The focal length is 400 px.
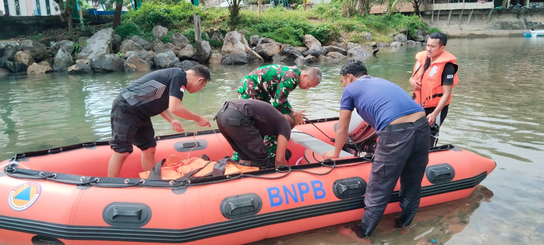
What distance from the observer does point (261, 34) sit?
1930 centimetres

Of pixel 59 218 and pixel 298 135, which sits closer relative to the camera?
pixel 59 218

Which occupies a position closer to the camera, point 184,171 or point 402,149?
point 402,149

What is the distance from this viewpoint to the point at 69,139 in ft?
19.7

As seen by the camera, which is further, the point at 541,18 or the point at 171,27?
the point at 541,18

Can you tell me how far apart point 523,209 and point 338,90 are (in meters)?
6.40

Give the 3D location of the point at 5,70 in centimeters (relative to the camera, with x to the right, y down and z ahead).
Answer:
(-936, -181, 1389)

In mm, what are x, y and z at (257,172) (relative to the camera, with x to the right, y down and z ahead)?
(-122, 418, 3289)

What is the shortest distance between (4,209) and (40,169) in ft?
2.25

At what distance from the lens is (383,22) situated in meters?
28.2

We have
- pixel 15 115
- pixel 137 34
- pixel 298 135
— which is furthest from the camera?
pixel 137 34

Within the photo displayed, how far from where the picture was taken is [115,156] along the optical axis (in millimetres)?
3578

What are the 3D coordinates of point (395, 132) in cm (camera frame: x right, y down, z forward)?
(89, 7, 285)

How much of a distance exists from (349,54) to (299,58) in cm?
345

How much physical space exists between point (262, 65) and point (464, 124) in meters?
10.3

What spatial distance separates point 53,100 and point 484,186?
28.8ft

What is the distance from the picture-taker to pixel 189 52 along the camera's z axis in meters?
15.8

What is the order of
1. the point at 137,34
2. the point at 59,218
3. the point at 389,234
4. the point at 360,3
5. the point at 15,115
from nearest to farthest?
the point at 59,218, the point at 389,234, the point at 15,115, the point at 137,34, the point at 360,3

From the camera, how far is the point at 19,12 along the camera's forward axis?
20.0m

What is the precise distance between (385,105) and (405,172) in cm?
60

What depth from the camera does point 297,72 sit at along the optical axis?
3.91 meters

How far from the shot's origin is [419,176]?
3.11 metres

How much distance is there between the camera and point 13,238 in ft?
9.70
